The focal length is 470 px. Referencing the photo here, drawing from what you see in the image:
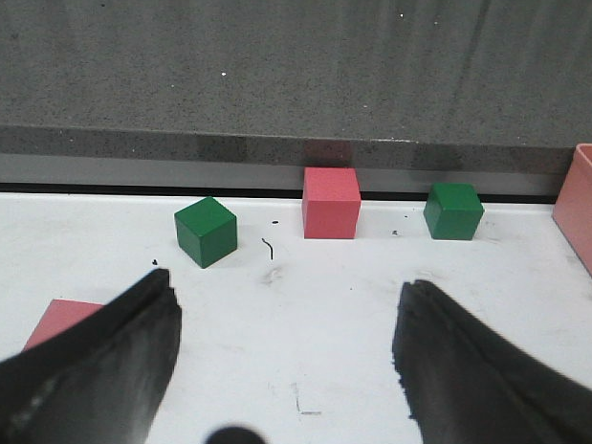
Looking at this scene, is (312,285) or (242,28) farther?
(242,28)

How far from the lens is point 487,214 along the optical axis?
597 millimetres

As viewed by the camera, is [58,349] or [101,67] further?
[101,67]

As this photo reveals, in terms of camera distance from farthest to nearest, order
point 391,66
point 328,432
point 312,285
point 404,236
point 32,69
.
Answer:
point 391,66
point 32,69
point 404,236
point 312,285
point 328,432

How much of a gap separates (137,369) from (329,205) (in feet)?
1.404

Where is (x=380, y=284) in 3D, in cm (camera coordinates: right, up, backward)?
(9.0, -6.7, -50.5)

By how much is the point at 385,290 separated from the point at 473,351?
1.393 feet

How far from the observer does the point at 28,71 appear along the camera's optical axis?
61.0 centimetres

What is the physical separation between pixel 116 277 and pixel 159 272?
1.378 feet

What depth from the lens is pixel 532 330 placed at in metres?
0.474

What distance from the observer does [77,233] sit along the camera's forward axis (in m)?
0.534

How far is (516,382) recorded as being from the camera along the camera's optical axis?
0.073 m

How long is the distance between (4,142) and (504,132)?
23.04 inches

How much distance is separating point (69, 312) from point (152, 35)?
48.6cm

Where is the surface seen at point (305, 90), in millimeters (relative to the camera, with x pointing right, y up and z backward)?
(13, 175, -618)

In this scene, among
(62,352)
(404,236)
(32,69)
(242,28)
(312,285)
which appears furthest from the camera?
(242,28)

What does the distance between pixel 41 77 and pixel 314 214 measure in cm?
39.7

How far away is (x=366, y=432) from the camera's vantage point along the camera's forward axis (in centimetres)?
39.1

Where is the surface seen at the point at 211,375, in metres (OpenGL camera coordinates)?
(-0.073, -0.134, -0.419)

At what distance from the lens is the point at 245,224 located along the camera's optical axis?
1.839ft

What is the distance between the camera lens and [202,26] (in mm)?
754

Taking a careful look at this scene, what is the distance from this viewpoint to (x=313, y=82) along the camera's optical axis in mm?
636
